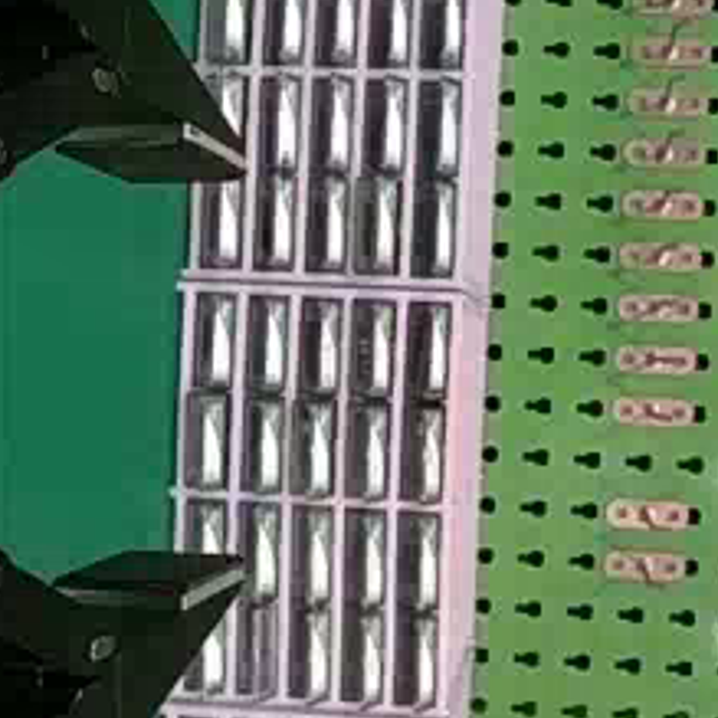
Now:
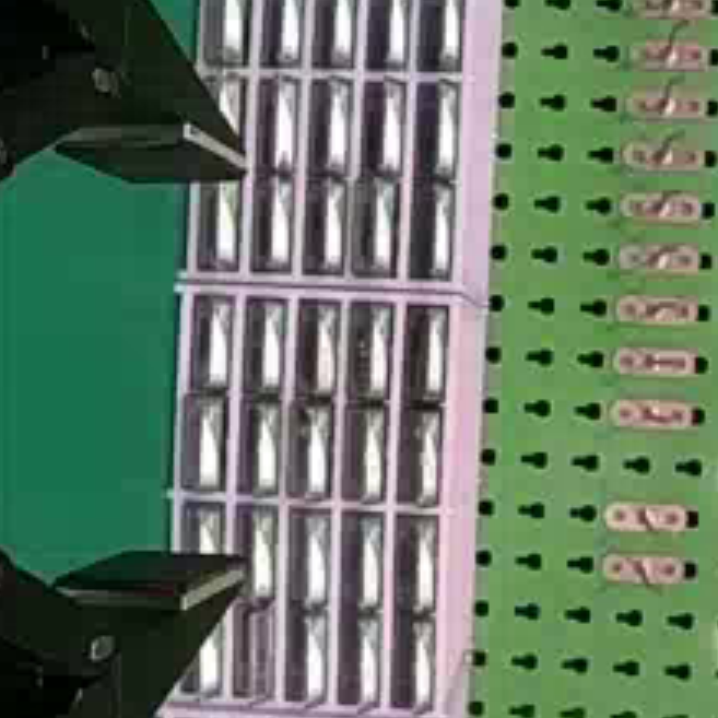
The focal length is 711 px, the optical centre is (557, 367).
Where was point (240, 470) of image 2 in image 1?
[243, 468]
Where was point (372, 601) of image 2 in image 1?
[374, 599]
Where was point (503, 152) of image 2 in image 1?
[504, 150]
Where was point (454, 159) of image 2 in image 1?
[455, 157]
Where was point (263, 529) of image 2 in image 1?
[266, 527]
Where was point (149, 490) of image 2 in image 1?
[150, 488]
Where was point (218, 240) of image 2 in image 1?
[220, 239]
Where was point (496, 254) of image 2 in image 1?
[498, 251]
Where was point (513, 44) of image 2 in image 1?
[514, 41]
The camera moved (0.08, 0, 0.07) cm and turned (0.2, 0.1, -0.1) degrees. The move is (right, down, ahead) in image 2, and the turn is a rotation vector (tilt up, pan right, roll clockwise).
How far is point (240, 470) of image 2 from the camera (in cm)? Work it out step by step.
Same point in image 1: (243, 468)
Lens distortion: small
Corrected for the turn = (243, 468) rotated by (-0.2, -0.1, 0.1) degrees = (241, 470)
Disparity in x = 241 - 240 = 1 px, too small to triangulate
Depth: about 53.8 cm
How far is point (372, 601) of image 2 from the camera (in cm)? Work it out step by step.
Same point in image 1: (374, 599)
Lens distortion: small
Corrected for the turn = (374, 599) rotated by (-0.2, -0.1, 0.1) degrees = (372, 602)
Disparity in y = 602 - 601 = 1 px, too small to triangulate
Depth: about 53.5 cm
